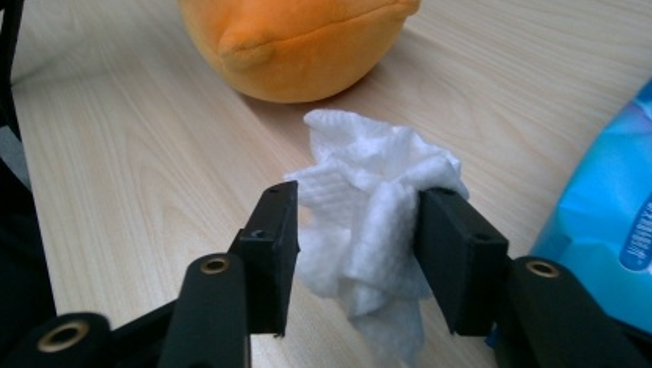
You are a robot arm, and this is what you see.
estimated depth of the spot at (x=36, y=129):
0.26 m
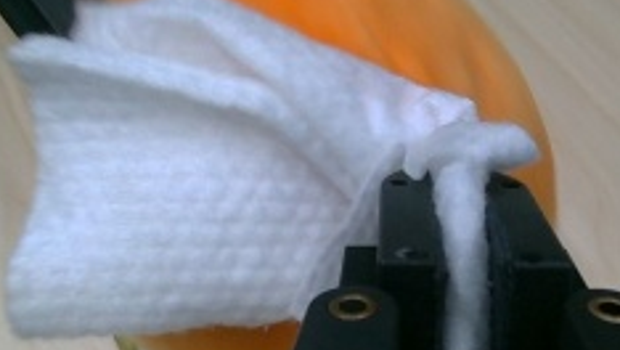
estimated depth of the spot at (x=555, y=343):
0.07 m
